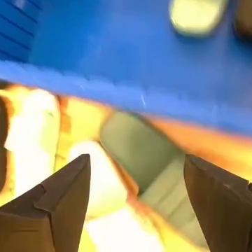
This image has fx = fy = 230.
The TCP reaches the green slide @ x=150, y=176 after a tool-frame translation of 3.5 cm right, 14.6 cm down and 21.1 cm forward.
